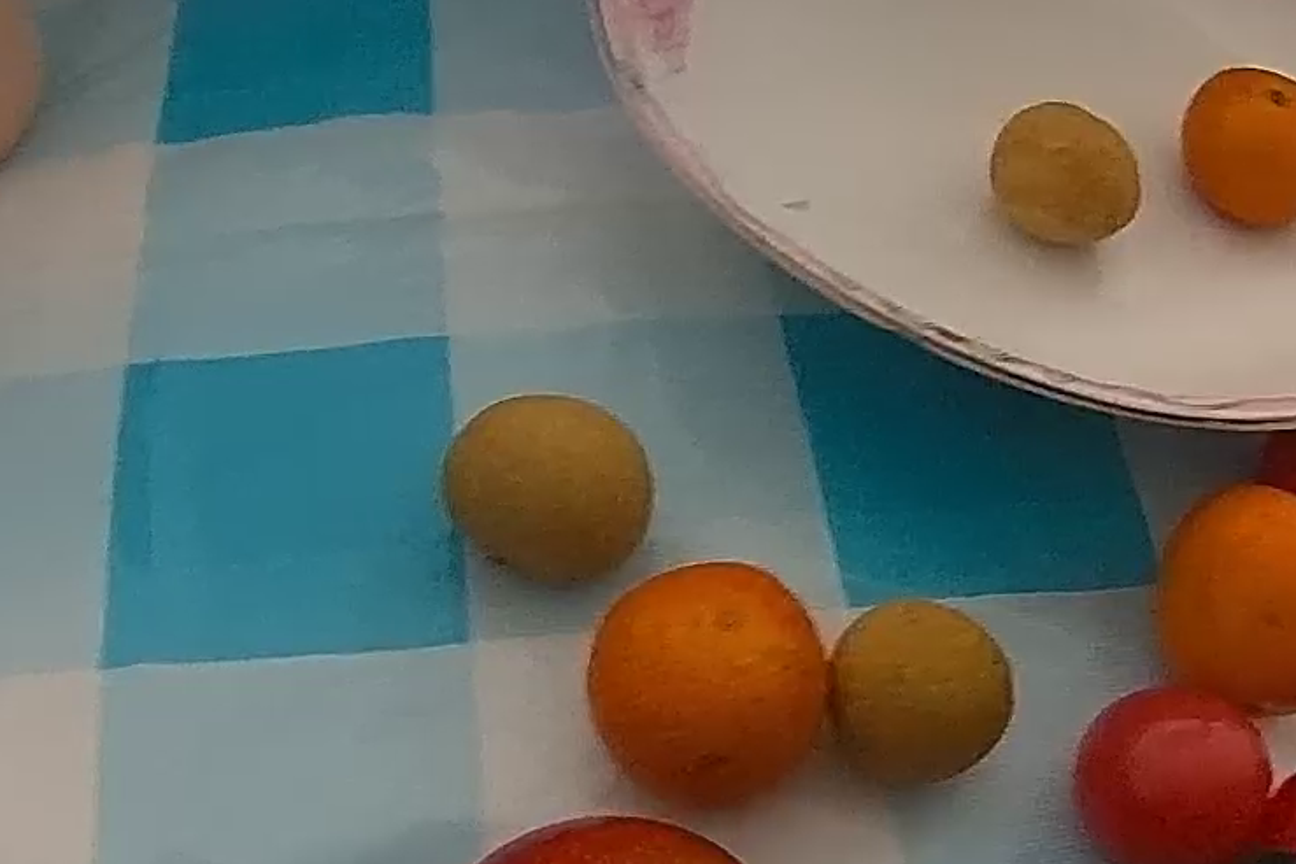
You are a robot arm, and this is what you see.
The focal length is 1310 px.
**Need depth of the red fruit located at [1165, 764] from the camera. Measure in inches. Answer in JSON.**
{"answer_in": 6.6}

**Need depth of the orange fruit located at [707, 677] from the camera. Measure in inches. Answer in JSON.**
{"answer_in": 6.5}

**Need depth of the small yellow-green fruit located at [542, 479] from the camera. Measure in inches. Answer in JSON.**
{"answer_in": 7.2}

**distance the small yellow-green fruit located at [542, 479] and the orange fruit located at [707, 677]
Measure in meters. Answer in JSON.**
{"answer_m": 0.038}

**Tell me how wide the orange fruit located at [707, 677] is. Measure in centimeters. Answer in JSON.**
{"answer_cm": 3.1}

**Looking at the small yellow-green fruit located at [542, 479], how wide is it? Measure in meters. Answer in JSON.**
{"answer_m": 0.030}

